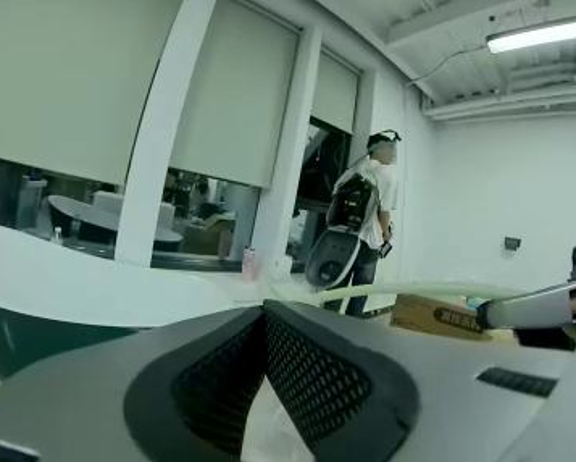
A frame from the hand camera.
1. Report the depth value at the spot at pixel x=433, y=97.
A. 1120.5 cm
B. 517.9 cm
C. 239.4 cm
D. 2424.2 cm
C
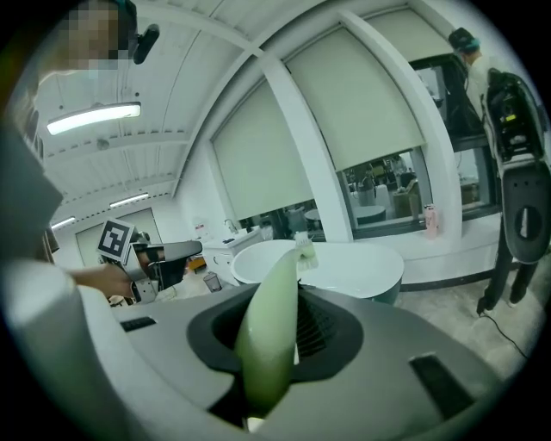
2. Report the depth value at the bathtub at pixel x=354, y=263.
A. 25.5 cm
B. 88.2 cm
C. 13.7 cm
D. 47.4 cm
B
